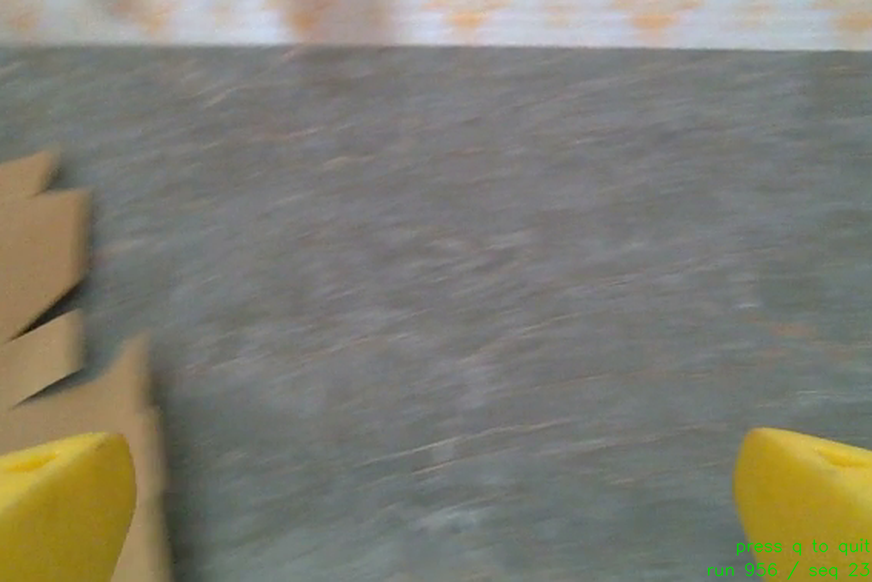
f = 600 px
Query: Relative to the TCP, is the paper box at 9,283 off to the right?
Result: no
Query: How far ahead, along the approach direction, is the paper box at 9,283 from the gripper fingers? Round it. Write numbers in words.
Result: twenty-four centimetres
